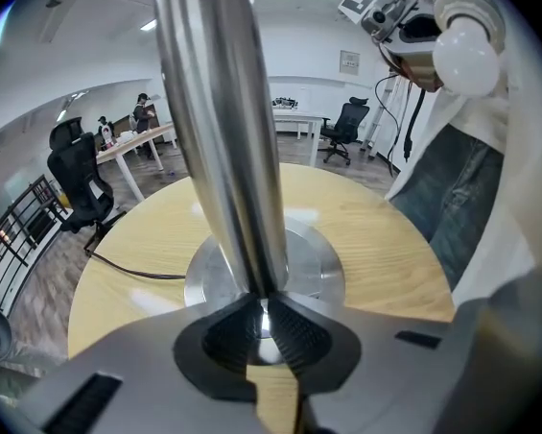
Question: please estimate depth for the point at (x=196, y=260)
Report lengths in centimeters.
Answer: Approximately 15.6 cm.

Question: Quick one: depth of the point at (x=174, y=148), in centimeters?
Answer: Approximately 326.5 cm.

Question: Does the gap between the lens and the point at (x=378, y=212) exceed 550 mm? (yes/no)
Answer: No.

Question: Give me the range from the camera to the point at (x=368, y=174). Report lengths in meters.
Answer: Approximately 2.069 m.

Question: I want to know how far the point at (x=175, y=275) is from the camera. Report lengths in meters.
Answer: Approximately 0.160 m.

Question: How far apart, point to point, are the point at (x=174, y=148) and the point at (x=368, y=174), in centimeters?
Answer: Approximately 452.5 cm.

